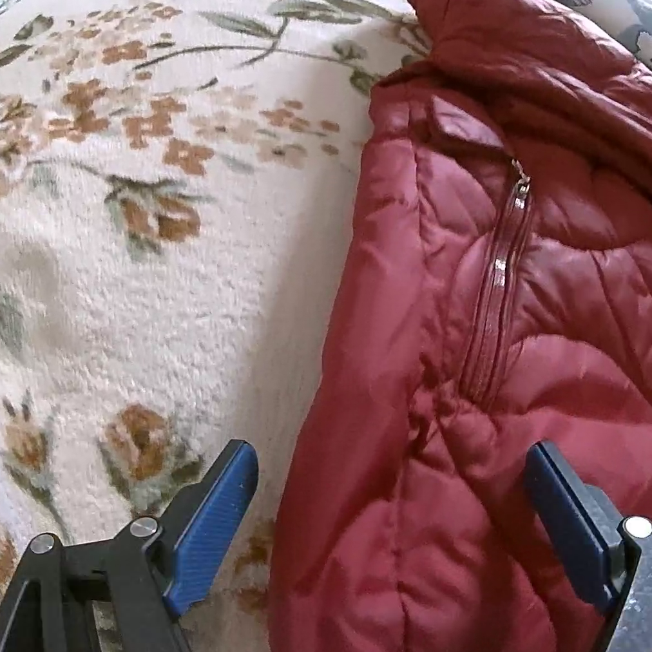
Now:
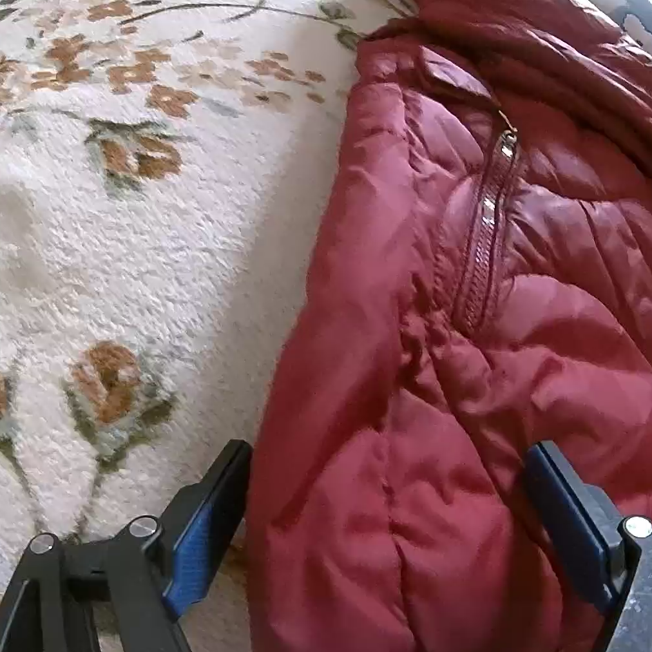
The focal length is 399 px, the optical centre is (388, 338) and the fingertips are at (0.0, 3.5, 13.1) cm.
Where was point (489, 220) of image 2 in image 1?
[499, 281]
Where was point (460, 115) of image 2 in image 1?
[473, 168]
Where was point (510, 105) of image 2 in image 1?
[523, 151]
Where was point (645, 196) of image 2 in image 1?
out of view
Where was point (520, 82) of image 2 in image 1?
[533, 124]
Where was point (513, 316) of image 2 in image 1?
[521, 381]
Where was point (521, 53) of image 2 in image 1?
[533, 95]
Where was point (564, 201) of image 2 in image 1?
[575, 253]
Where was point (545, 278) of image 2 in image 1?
[553, 337]
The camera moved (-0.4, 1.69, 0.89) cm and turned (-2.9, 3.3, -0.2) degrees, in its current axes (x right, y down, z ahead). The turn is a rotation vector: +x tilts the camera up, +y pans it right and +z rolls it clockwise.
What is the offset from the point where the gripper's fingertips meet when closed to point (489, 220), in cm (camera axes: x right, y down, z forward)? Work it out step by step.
In image 1: (499, 281)
Lens distortion: too large to triangulate
Depth by eye ≈ 15.6 cm
Right of the camera ≈ 4.2 cm
Down from the camera ≈ -4.9 cm
Offset = (right, down, depth) − fingertips = (4.2, -4.9, 15.6) − (0.0, 3.5, 13.1) = (4.2, -8.4, 2.5) cm
Would the fingertips close on that exact spot? no
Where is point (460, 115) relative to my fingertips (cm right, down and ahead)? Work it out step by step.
In image 1: (473, 168)
Lens distortion: too large to triangulate
Depth by eye ≈ 17.7 cm
Right of the camera ≈ 3.7 cm
Down from the camera ≈ -11.3 cm
Offset = (right, down, depth) − fingertips = (3.7, -11.3, 17.7) − (0.0, 3.5, 13.1) = (3.7, -14.8, 4.6) cm
Would the fingertips close on that exact spot? no
